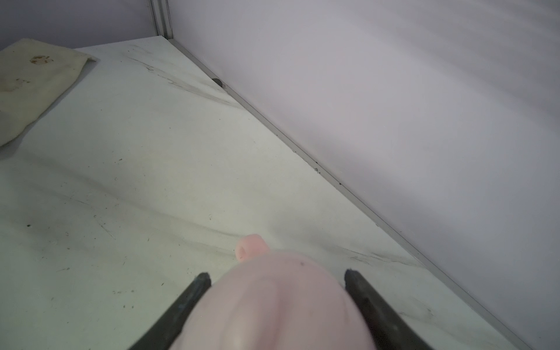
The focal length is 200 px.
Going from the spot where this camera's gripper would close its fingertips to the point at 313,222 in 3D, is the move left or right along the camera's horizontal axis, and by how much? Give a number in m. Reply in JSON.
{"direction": "right", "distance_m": 0.052}

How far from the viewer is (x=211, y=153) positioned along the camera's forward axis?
0.312 meters

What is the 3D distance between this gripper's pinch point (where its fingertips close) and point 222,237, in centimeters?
16.4

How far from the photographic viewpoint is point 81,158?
0.857 ft

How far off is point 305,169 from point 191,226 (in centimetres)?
19.0

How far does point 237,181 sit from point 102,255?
0.167 metres

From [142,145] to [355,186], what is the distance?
34.6 centimetres

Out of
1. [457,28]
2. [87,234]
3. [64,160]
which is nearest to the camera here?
[457,28]

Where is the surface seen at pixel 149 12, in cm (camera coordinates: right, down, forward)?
(-30.8, -35.7, 47.3)

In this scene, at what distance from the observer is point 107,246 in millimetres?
212

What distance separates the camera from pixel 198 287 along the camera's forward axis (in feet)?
0.273

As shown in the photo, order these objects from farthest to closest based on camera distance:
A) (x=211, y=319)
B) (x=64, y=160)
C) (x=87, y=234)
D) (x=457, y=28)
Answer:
1. (x=64, y=160)
2. (x=87, y=234)
3. (x=457, y=28)
4. (x=211, y=319)

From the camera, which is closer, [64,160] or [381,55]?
[381,55]

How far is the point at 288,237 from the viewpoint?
26.1 centimetres

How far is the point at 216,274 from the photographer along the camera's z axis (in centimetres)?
22.0

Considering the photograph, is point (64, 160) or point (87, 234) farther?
point (64, 160)

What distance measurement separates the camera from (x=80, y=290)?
187 millimetres

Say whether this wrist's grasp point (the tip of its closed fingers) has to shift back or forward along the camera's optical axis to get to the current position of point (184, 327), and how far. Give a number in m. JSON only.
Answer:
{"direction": "back", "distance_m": 0.026}

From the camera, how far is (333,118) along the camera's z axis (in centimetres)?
31.0

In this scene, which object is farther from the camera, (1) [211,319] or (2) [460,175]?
(2) [460,175]

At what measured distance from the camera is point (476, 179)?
22.3 centimetres

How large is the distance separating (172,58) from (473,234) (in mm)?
603

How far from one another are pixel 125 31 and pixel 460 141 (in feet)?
2.178

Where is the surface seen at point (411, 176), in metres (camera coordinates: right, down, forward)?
(0.185, 0.007, 0.270)

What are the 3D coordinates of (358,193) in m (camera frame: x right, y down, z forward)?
(0.143, 0.036, 0.342)

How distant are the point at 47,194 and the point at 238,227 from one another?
0.223 m

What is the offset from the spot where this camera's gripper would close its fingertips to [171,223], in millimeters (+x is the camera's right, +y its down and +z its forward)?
(-129, 10, 144)
